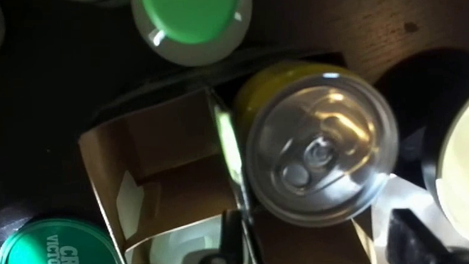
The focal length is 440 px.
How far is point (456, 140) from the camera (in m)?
0.254
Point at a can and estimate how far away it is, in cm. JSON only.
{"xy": [315, 118], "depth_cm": 13.8}
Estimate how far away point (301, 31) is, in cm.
27.4
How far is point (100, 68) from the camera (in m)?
0.270
